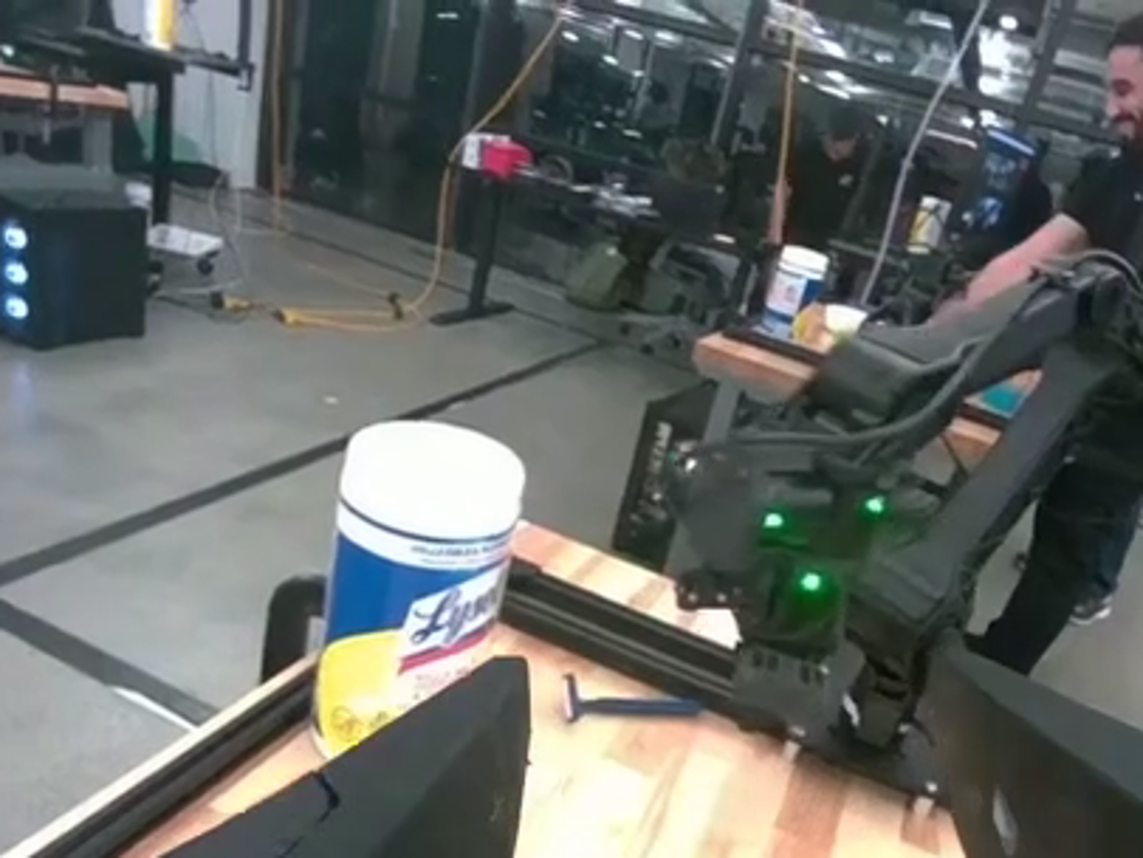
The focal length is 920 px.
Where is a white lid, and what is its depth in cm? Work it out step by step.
Location: (436, 478)
Edge pixels: (346, 462), (520, 497)
Span in pixels = sqrt((520 - 346)**2 + (497 - 462)**2) = 177 px
True span ~ 10.1 cm
Depth = focal length * true span / span in pixels = 920 * 10.1 / 177 = 52.5 cm
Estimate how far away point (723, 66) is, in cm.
450.8
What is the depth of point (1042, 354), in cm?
60.5
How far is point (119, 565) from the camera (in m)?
2.215
